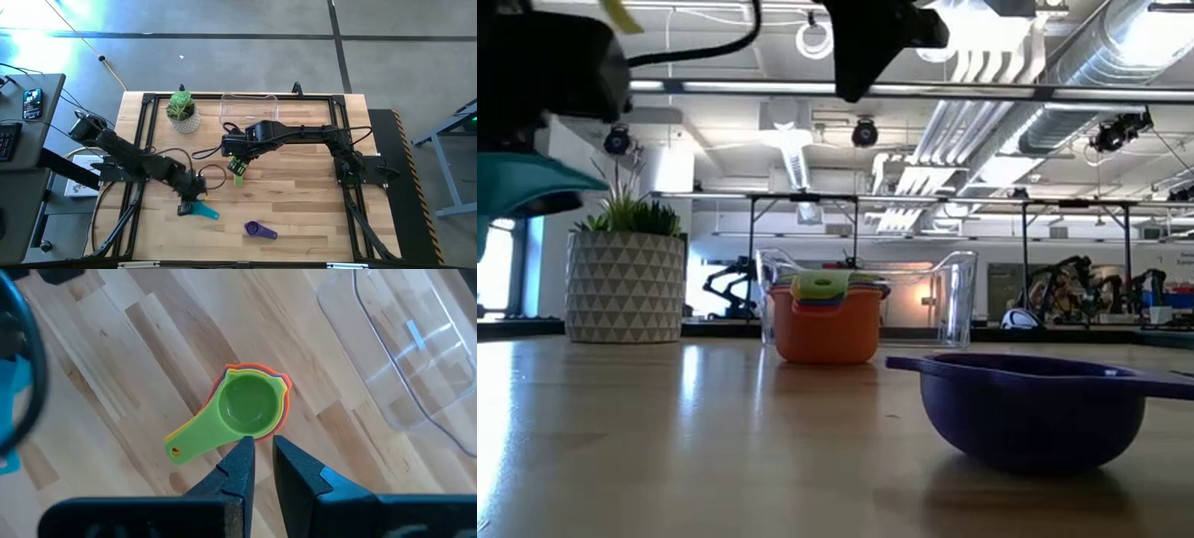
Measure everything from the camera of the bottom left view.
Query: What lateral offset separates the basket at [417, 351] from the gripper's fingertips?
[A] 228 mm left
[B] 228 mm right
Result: B
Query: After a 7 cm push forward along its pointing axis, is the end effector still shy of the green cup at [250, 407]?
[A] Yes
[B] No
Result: A
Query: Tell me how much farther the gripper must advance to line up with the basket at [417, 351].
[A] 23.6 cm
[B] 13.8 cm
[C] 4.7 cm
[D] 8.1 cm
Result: A
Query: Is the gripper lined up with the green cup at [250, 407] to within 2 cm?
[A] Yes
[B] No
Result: B
